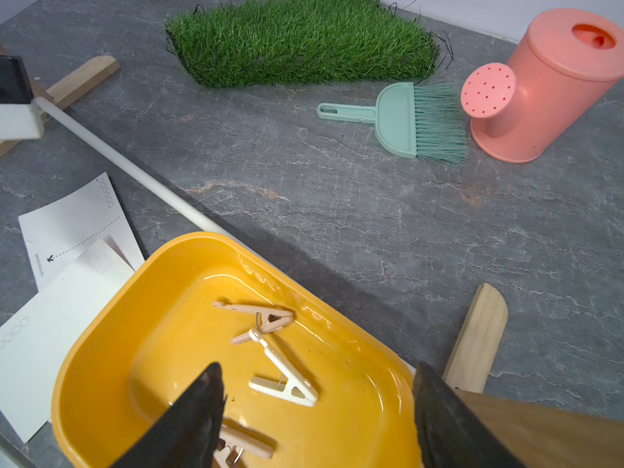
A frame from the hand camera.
required lateral move for the pale clothespin near 274,317: left
sideways alignment to the white clothespin near 296,391: 2 cm left
vertical TCP jog to the white clothespin near 296,391 in wrist frame: 14 cm down
fingertips to the yellow tray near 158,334: 23 cm
fingertip approach distance the pale clothespin near 274,317: 14 cm
fingertip approach distance the white clothespin near 296,391: 9 cm
